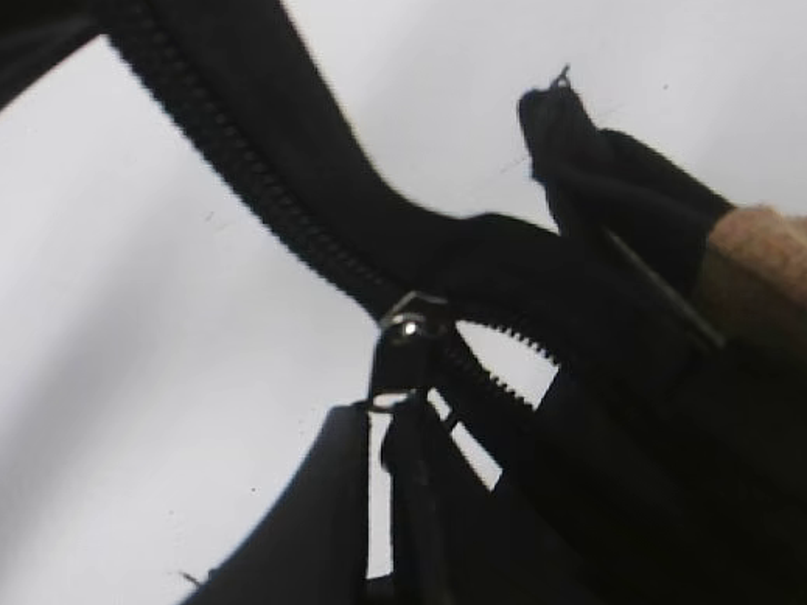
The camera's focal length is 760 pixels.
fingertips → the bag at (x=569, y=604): 5.5 cm
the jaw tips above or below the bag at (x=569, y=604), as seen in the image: above
